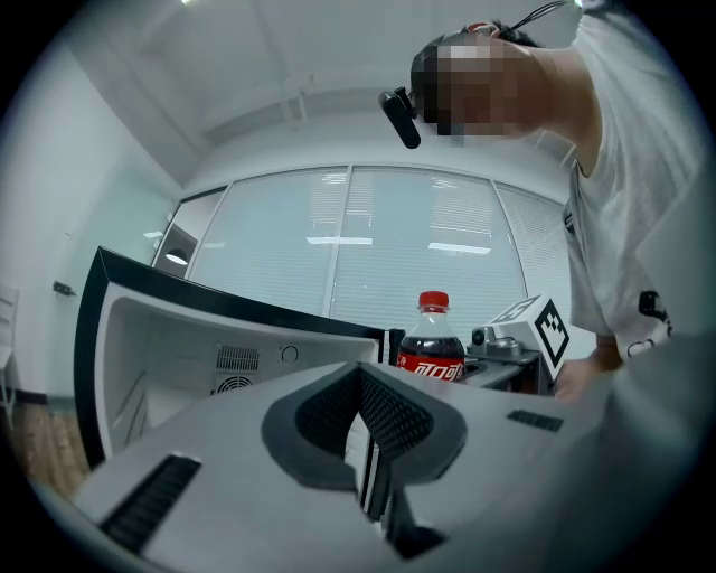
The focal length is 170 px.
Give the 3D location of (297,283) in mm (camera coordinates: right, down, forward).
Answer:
(-314, -8, 826)

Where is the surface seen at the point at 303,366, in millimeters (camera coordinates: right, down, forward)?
(-145, 213, 406)

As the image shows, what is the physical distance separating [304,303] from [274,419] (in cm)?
77.5

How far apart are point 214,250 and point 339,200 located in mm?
929

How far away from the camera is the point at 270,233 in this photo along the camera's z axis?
3.099 feet

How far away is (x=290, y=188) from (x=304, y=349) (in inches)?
44.43

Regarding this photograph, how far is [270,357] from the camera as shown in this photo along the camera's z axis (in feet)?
1.121

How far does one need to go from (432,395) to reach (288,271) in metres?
0.895

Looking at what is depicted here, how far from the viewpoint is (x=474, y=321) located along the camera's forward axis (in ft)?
2.304

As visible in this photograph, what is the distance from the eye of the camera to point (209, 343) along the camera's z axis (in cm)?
24.7

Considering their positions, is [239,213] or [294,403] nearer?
[294,403]

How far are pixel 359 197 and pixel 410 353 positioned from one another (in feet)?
3.412

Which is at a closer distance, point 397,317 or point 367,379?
point 367,379

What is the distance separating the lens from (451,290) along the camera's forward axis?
76.0 centimetres

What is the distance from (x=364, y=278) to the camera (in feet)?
2.657

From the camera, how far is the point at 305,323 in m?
0.201

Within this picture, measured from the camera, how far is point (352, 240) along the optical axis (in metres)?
0.882

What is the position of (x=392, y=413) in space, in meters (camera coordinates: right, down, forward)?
(0.017, 0.065, 0.073)

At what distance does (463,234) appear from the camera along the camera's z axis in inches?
33.50

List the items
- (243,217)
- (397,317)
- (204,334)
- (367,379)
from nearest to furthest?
(367,379)
(204,334)
(397,317)
(243,217)

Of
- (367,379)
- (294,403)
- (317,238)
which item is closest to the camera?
(294,403)

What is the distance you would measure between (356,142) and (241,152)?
1.273 meters
